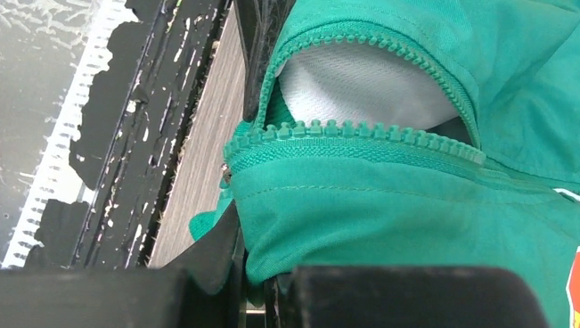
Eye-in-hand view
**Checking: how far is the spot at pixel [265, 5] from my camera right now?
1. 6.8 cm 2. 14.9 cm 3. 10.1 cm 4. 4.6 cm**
2

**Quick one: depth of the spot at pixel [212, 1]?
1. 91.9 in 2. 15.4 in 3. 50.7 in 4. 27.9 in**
2

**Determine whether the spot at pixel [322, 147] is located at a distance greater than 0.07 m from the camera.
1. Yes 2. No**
1

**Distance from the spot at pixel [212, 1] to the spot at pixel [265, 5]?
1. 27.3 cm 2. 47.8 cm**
1

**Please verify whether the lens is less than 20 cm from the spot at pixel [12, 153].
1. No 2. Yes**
1

